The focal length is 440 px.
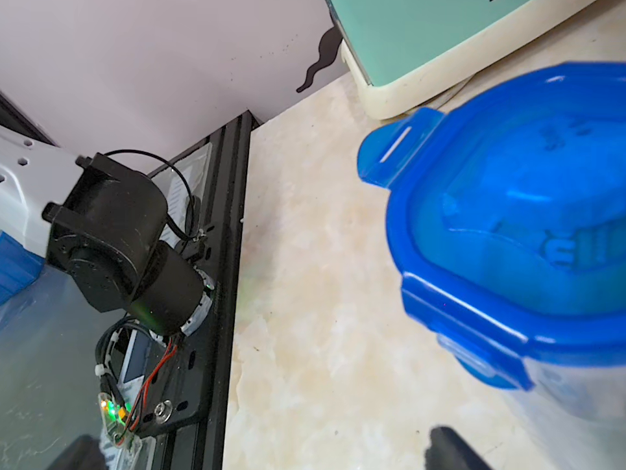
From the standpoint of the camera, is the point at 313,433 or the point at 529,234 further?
the point at 313,433

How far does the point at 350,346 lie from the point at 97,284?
18.3cm

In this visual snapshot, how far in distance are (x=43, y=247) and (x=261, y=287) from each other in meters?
0.174

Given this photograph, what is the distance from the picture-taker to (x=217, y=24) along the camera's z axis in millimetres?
541

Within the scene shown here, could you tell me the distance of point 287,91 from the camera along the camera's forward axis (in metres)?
0.604

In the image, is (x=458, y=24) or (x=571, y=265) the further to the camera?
(x=458, y=24)

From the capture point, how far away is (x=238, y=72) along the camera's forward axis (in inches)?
22.96

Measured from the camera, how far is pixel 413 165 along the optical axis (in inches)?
5.51

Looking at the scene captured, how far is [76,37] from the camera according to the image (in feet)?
1.770

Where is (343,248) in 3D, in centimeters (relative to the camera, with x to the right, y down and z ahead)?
(2.2, 0.9, 35.8)

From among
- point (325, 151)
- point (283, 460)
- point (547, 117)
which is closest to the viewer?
point (547, 117)

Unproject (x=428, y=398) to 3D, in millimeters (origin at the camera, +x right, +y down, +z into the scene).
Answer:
(61, 83, 254)

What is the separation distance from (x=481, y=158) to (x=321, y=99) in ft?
1.382

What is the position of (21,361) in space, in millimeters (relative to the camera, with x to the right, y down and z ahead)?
(-375, 150, 528)

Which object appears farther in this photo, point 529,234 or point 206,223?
point 206,223

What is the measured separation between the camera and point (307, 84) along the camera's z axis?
600 millimetres

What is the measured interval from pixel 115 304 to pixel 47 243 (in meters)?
0.065

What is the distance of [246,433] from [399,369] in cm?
11.2

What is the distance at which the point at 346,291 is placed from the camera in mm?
330

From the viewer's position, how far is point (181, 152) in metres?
0.657

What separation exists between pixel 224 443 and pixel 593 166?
28.1 centimetres

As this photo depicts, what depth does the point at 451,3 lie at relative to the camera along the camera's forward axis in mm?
349

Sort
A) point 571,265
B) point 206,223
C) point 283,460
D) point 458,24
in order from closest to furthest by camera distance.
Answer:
point 571,265 < point 283,460 < point 458,24 < point 206,223
